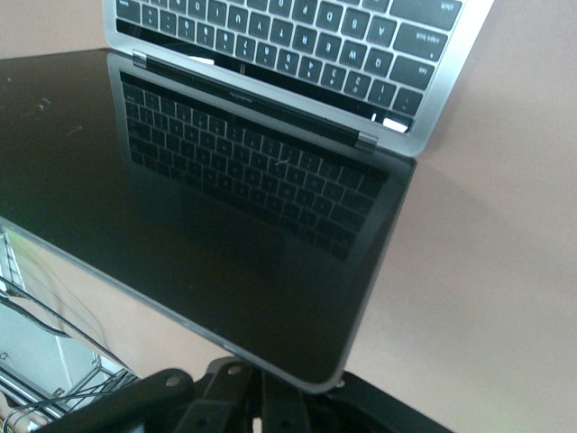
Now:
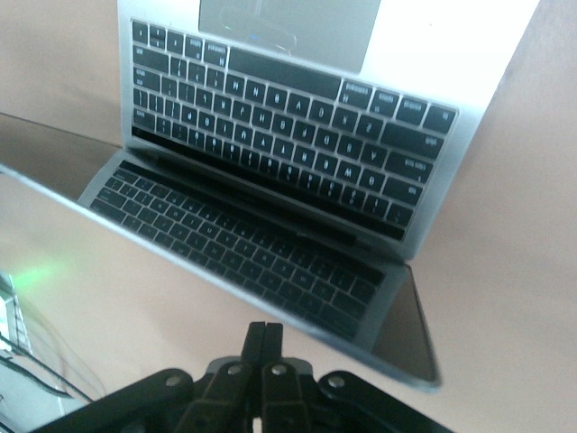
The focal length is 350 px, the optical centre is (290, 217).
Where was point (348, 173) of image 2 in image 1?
[352, 56]
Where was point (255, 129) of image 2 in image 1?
[251, 10]
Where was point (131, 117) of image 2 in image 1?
[114, 8]
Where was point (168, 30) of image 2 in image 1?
out of view
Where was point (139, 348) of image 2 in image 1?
hidden
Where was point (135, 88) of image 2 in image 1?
out of view
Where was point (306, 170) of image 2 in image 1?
[307, 55]
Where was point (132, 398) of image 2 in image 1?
on the gripper
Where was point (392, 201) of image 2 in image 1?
[400, 86]
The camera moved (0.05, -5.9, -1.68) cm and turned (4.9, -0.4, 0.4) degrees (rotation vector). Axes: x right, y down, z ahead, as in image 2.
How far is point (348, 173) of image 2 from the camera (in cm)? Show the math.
Match in image 1: (352, 56)
Lens distortion: small
Without the rotation = (352, 56) rotated by (-4.9, 0.4, -0.4) degrees = (351, 90)
Parallax in y = 90 - 173 = -83 px
Pixels from centre = 90 - 217 = -127 px
Depth = (focal length · move down - pixels from centre · move ahead) / parallax = (350 · (-5.9) - (-127) · (-1.68)) / (-83) = (-2065 - 213.36) / (-83) = -2278.36 / (-83) = 27.5 cm
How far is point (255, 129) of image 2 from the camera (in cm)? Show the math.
Match in image 1: (251, 10)
Lens distortion: small
Without the rotation = (251, 10) rotated by (-4.9, 0.4, -0.4) degrees = (254, 49)
Parallax in y = 49 - 129 = -80 px
Pixels from centre = 49 - 217 = -168 px
Depth = (focal length · move down - pixels from centre · move ahead) / parallax = (350 · (-5.9) - (-168) · (-1.68)) / (-80) = (-2065 - 282.24) / (-80) = -2347.24 / (-80) = 29.3 cm
